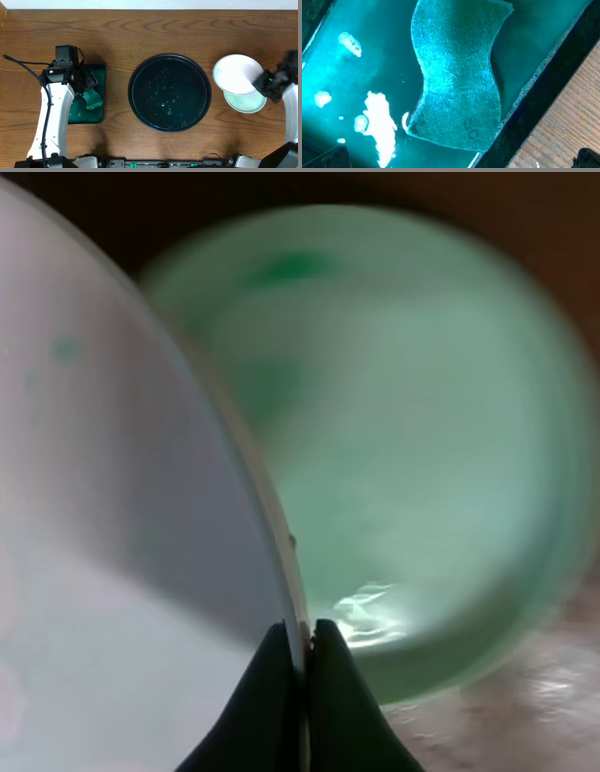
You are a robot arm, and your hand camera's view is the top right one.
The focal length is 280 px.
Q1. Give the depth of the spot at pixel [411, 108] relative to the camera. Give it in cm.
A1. 24.1 cm.

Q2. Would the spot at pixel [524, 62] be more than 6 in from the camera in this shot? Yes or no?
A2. Yes.

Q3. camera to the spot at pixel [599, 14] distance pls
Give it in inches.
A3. Maybe 8.3 in.

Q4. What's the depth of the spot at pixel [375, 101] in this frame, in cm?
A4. I'd estimate 24.1 cm.

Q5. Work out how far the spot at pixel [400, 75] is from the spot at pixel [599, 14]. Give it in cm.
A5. It comes to 16.7 cm.

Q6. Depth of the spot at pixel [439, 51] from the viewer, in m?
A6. Roughly 0.203 m from the viewpoint.

